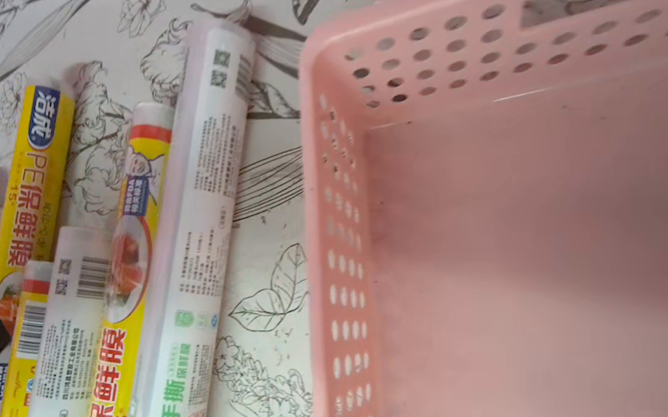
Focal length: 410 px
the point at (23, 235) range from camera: 0.30m
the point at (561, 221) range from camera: 0.23m
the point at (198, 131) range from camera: 0.26m
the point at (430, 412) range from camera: 0.22m
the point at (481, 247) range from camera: 0.24m
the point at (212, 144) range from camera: 0.26m
